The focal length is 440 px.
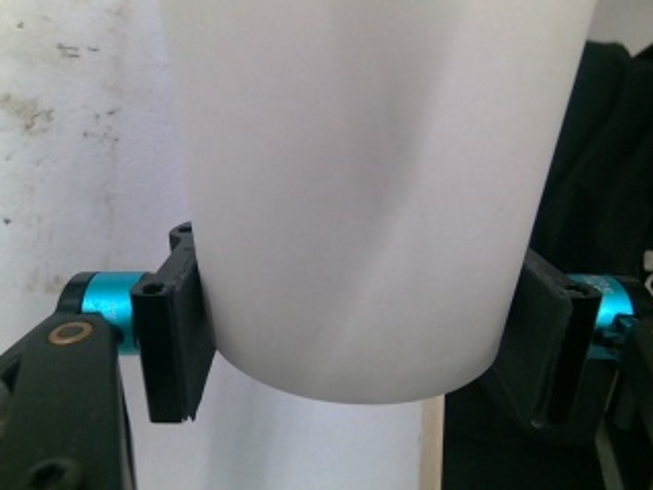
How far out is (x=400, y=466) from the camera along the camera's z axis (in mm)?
198

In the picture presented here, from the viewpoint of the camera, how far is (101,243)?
175 millimetres

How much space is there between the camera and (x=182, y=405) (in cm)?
7.3

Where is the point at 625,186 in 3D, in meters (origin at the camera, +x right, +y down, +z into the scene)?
(0.235, -0.046, 0.358)

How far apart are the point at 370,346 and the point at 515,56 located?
40 millimetres

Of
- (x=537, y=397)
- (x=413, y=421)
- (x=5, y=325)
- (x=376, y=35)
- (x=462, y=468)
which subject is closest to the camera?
(x=376, y=35)

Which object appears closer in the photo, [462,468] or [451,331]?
[451,331]

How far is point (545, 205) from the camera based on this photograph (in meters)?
0.37

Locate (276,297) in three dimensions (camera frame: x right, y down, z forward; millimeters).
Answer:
(-7, 7, 61)

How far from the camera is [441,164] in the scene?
0.170 ft

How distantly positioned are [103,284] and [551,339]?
72mm

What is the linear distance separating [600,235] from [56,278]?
1.220ft

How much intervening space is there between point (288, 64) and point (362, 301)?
3.0 centimetres

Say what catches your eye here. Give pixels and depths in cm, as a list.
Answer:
- cup [382,184]: 5.2 cm

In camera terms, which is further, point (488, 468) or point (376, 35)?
point (488, 468)

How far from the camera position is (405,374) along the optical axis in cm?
6.4

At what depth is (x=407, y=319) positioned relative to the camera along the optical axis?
60 mm

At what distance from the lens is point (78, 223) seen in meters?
0.17
